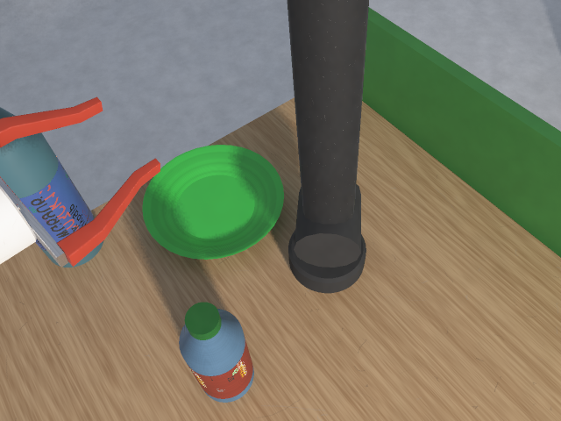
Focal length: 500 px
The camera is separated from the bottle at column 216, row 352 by 17.4 inches.
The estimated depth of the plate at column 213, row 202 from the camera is 27.3 inches.
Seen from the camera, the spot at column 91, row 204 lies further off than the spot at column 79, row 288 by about 42.4 inches.
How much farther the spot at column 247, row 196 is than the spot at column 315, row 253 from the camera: 5.9 inches.
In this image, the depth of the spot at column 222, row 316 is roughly 17.9 inches.
